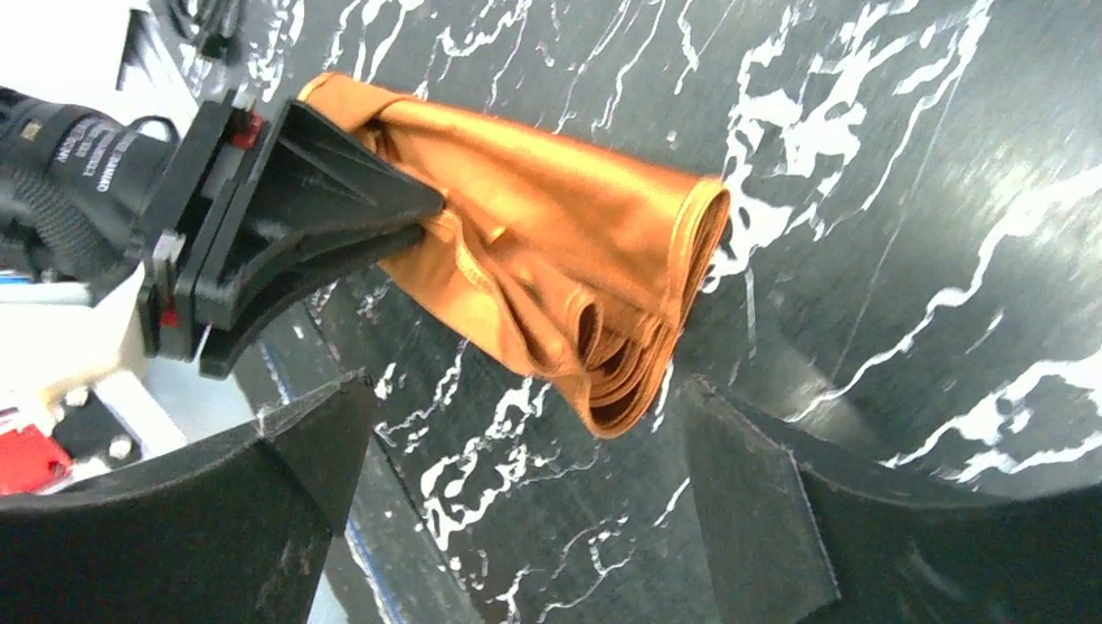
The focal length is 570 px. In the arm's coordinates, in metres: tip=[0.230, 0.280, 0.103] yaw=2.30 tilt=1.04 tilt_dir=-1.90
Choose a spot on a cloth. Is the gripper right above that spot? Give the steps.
Cloth: pixel (580, 263)
Spot straight below the gripper: (670, 358)
Gap right in the picture ≈ -0.039 m
Gap up in the picture ≈ 0.037 m
Picture right, in the arm's axes = (cos(yaw), sin(yaw)) = (cos(2.30), sin(2.30)) = (-0.666, 0.746)
Picture up, in the arm's axes = (-sin(yaw), cos(yaw)) = (-0.746, -0.666)
Move = gap right × picture right + gap up × picture up = -0.039 × (-0.666, 0.746) + 0.037 × (-0.746, -0.666) = (-0.002, -0.054) m
Goal = tip + move = (0.230, 0.280) + (-0.002, -0.054) = (0.228, 0.226) m
Distance to move = √((-0.002)² + (-0.054)²) = 0.054 m
Lined up (within 0.02 m)? 0.054 ≥ 0.02, so no
